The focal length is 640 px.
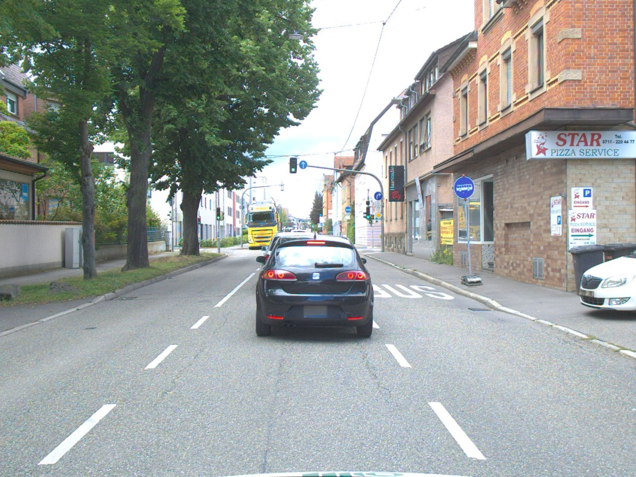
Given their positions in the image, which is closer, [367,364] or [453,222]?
[367,364]

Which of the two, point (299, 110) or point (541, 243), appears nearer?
point (541, 243)

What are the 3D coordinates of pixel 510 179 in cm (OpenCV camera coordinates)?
(571, -168, 1896)

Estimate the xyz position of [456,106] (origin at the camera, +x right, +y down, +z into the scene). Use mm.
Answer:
(5507, -5031, 25552)

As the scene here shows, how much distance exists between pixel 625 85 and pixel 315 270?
10246 mm

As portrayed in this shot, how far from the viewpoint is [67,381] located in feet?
23.4

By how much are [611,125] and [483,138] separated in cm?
705

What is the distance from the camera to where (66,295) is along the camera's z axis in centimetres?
1520

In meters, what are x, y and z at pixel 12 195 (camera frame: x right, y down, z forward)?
(-13.59, -1.82, 28.56)

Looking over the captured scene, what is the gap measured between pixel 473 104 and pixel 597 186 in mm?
8792

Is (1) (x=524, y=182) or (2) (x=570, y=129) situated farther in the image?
(1) (x=524, y=182)

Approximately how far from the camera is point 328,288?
348 inches

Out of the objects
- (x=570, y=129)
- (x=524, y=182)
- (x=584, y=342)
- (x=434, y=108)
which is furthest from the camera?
(x=434, y=108)

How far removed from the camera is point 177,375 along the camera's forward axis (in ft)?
23.3

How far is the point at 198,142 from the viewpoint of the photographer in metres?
31.7

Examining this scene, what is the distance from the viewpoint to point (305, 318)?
882 cm

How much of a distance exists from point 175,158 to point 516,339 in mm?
30064

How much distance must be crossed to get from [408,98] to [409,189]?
8146 mm

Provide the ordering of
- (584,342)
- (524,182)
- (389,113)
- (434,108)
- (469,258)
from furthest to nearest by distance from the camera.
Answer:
(389,113), (434,108), (469,258), (524,182), (584,342)

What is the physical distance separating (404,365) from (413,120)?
28516 millimetres

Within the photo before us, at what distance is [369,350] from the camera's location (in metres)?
8.50

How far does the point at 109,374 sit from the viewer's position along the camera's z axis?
7.35 metres

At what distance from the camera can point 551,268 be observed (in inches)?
631
